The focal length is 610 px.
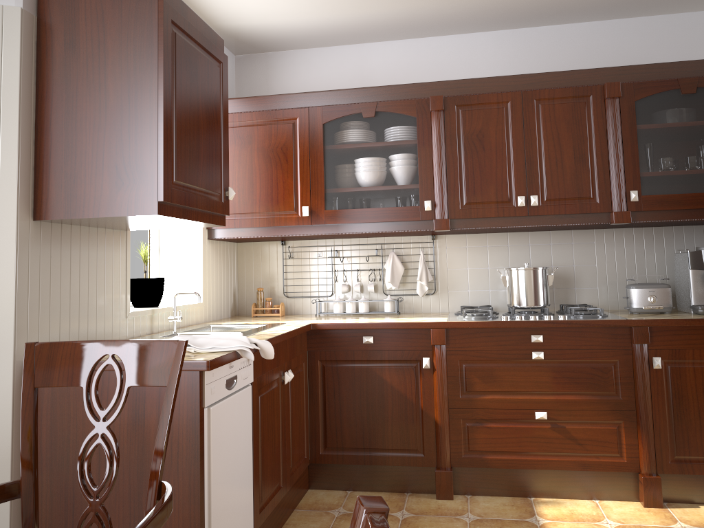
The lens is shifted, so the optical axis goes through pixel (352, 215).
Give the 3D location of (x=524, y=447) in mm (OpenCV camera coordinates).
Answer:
(797, 1071, 2800)

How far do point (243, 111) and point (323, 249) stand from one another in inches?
36.9

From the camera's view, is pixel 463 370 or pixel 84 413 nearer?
pixel 84 413

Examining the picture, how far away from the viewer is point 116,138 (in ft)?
6.37

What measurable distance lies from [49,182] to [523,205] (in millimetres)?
2095

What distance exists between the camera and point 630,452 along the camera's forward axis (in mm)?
2716

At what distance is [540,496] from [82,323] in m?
2.13

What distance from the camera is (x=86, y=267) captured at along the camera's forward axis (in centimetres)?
224

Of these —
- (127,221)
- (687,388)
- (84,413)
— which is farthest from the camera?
(687,388)

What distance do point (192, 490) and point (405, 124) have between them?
202 cm

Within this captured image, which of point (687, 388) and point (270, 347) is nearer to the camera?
point (270, 347)

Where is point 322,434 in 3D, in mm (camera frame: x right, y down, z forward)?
(-143, 1076, 2980)

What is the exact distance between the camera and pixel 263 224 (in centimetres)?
324

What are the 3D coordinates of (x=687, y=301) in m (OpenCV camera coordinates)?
(1.65, 0.42, 2.98)

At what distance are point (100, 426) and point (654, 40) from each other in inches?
134

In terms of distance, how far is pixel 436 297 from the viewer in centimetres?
350

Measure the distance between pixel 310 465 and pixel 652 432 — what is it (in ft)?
5.21

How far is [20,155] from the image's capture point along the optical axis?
1928 mm

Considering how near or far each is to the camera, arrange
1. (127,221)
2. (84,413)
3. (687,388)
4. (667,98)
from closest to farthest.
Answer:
(84,413) → (127,221) → (687,388) → (667,98)

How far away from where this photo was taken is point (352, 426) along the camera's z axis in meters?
2.95

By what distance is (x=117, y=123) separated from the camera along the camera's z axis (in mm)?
1946

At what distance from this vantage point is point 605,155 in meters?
2.96

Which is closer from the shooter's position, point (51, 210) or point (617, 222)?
point (51, 210)
